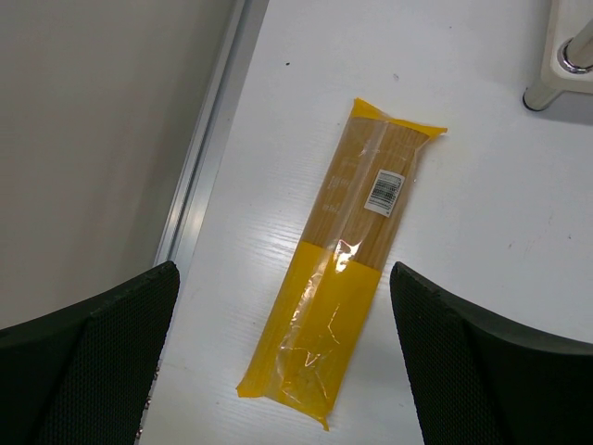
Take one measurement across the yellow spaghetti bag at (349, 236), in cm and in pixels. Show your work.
Physical size ≈ 26.4 cm
Edge pixels: (284, 404), (396, 120)
Size in pixels = sqrt((396 - 284)^2 + (404 - 120)^2) = 305 px
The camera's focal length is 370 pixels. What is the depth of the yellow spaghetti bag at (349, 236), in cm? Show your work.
Distance = focal length * physical size / size in pixels = 370 * 26.4 / 305 = 32.0 cm
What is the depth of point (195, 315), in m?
0.355
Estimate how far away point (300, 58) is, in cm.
38.1
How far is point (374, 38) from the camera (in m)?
0.373
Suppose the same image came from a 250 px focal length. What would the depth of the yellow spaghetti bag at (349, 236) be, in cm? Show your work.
Distance = focal length * physical size / size in pixels = 250 * 26.4 / 305 = 21.6 cm
